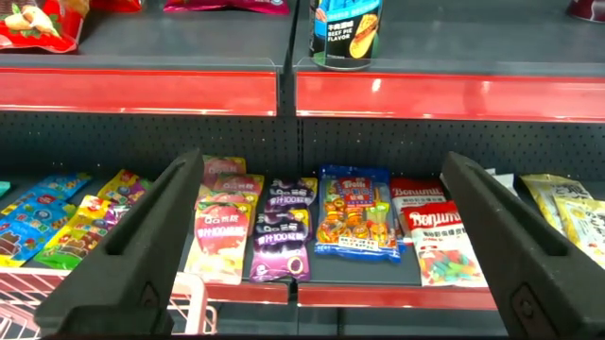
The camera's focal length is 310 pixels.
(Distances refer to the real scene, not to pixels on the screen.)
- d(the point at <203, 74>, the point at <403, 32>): 8.9 inches
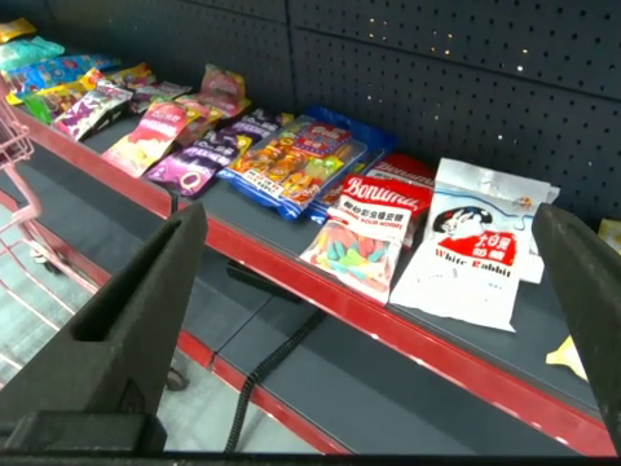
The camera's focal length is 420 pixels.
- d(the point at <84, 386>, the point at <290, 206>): 20.7 inches
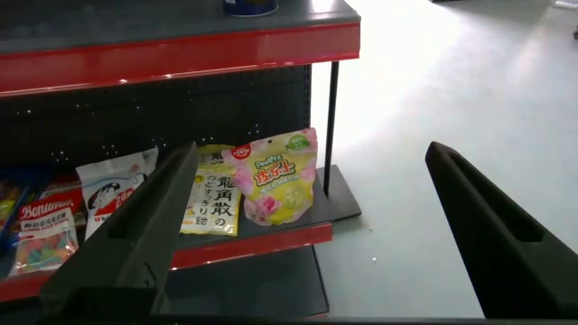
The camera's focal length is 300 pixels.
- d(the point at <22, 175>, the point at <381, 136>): 55.6 inches
